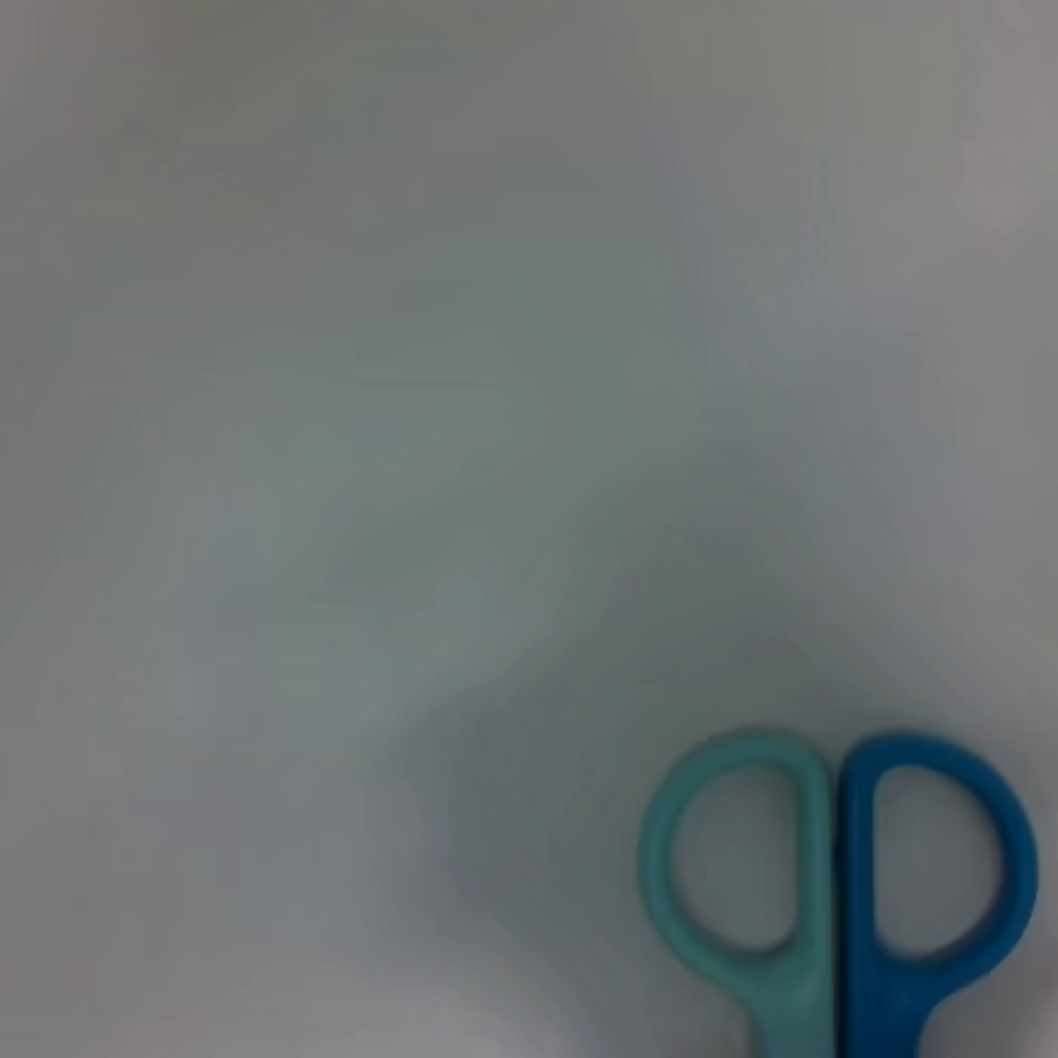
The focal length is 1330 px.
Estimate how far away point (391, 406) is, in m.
0.192
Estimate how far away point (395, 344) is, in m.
0.192
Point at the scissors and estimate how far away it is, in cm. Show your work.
Position in the image: (787, 986)
Edge pixels: (642, 893), (1037, 893)
Span in pixels = 1037 - 642 = 395 px
True span ≈ 5.2 cm
Distance from the camera = focal length · true span / span in pixels = 1330 · 5.2 / 395 = 17.5 cm
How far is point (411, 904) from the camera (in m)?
0.188
